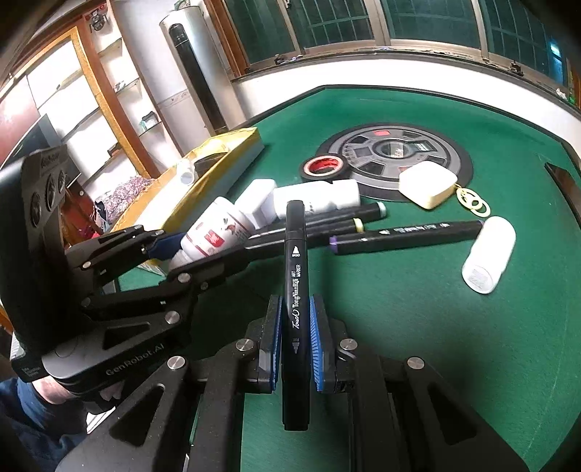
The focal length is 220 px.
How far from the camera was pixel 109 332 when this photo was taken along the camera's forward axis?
0.227 ft

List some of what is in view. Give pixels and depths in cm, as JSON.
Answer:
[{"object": "black art marker", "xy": [296, 276], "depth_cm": 12.5}]

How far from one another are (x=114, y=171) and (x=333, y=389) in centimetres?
212.3

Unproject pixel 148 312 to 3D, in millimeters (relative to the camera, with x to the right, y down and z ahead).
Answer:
(-71, 33, 91)

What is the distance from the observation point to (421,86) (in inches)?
32.93

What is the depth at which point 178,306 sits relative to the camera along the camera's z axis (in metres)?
0.093

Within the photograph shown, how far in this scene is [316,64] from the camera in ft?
3.676

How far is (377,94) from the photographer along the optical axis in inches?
18.58

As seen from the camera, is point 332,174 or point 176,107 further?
point 176,107

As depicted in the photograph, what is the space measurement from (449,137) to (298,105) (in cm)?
43.2

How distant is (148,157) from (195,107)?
2.110ft

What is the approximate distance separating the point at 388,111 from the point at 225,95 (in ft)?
5.427

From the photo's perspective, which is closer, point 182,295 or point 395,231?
point 182,295

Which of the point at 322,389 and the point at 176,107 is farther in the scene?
the point at 176,107

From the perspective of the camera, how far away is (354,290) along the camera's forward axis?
160mm

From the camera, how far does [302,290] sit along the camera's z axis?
12.1cm

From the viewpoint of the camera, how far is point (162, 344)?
7.7cm

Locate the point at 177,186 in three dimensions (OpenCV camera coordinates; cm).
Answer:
(-22.5, -11.7, 38.5)
